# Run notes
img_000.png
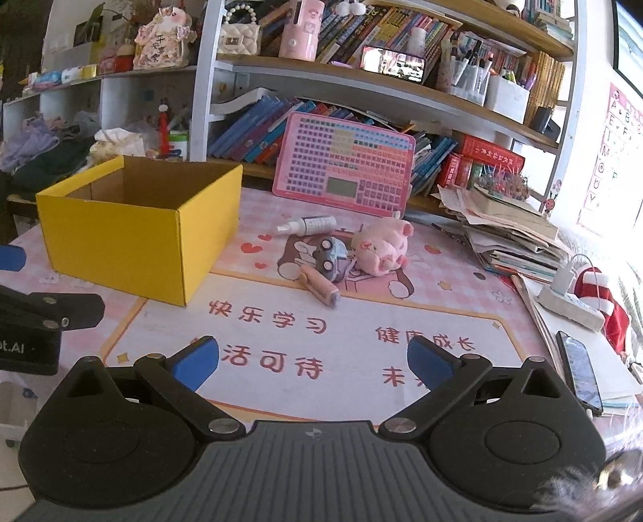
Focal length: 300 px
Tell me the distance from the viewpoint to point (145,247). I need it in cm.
28.6

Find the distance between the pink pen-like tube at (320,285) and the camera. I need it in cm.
38.0

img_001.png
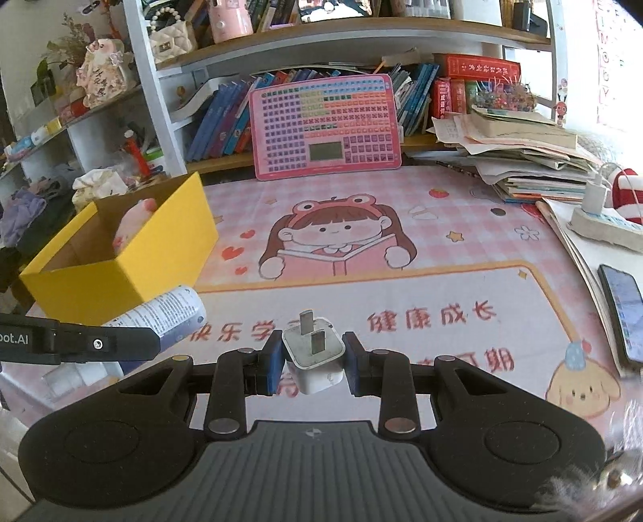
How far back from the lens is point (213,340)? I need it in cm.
31.0

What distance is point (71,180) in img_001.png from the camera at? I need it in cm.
62.3

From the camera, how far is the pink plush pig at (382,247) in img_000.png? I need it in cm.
43.4

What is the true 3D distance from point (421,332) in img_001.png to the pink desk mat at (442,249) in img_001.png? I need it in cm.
14.5

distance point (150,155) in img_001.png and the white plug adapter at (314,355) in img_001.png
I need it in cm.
83.3

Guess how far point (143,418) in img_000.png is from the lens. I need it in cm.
5.3

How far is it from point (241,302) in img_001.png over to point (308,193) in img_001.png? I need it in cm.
28.8

